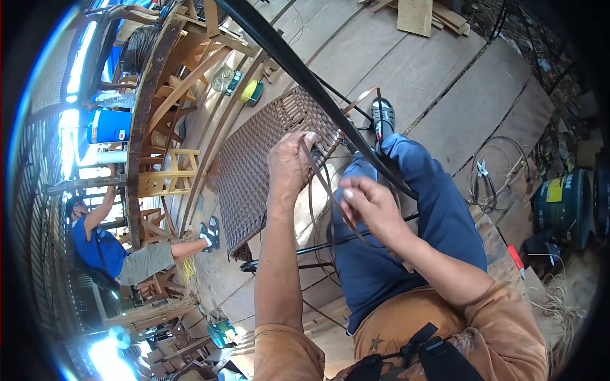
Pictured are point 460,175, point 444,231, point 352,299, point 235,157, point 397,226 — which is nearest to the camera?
point 397,226

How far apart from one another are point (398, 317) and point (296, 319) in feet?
0.62

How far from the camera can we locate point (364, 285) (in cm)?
45.0

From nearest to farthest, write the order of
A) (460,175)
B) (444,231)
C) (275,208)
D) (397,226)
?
1. (397,226)
2. (275,208)
3. (444,231)
4. (460,175)

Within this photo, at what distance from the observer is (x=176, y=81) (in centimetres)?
142.2

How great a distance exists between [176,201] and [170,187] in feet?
2.68

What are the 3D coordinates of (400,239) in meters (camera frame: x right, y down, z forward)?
(0.127, 0.061, 0.253)

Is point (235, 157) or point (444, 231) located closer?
point (444, 231)

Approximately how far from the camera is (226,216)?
480mm

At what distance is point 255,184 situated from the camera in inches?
16.52

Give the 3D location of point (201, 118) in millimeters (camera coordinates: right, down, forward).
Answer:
(-1014, -724, 1507)

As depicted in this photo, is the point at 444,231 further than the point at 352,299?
No

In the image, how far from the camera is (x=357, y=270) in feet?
1.53

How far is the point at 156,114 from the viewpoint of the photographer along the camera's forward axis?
0.69 metres

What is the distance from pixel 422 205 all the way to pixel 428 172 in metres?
0.08

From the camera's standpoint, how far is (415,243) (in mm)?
248

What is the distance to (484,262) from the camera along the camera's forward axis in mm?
307

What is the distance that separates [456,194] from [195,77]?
3.827ft

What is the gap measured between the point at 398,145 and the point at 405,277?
0.42 meters

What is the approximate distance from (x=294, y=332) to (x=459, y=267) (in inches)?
10.90

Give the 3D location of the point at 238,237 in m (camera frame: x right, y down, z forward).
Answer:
(-0.159, 0.089, 0.404)

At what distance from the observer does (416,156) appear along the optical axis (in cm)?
49.9
